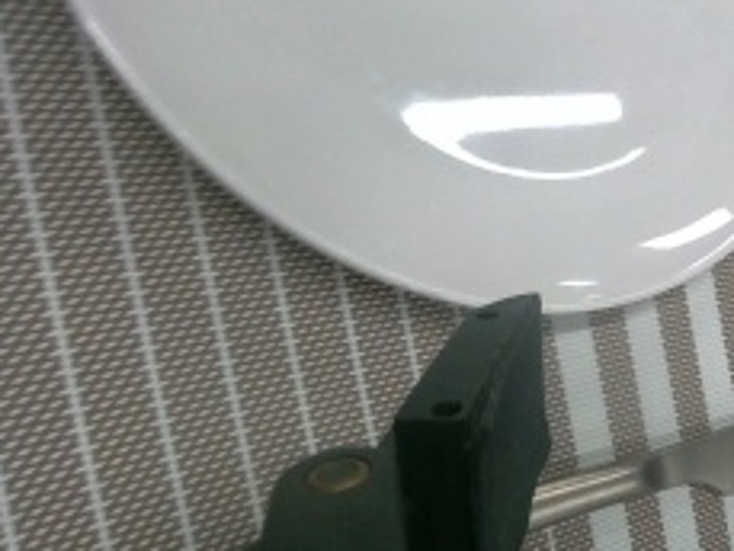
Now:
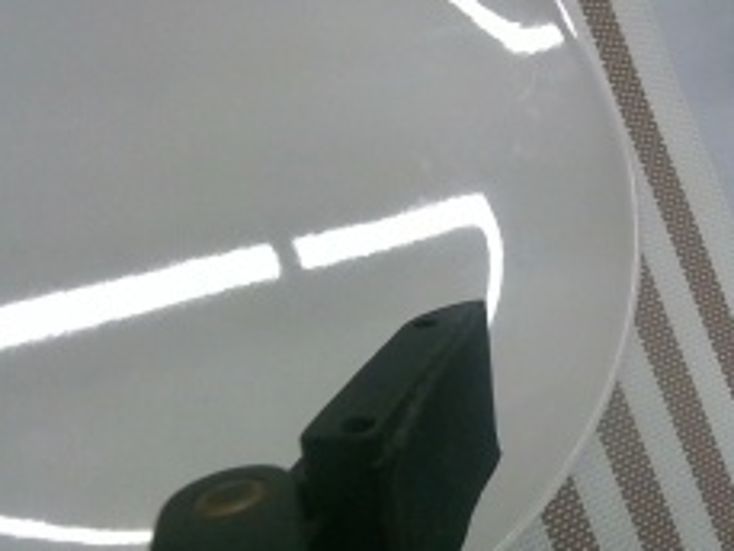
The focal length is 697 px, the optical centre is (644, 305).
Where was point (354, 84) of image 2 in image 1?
out of view
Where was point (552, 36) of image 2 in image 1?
out of view
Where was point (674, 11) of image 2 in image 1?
out of view
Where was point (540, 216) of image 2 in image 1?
out of view
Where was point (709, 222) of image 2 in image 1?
out of view
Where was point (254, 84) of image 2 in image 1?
out of view
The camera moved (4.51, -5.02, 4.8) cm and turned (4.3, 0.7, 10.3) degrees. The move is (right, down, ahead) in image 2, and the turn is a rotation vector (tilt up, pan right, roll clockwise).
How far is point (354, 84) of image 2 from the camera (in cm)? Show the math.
Match in image 1: out of view, so can't triangulate
Depth ≈ 17.0 cm
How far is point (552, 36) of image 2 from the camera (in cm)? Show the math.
Match in image 1: out of view, so can't triangulate
Depth ≈ 18.7 cm
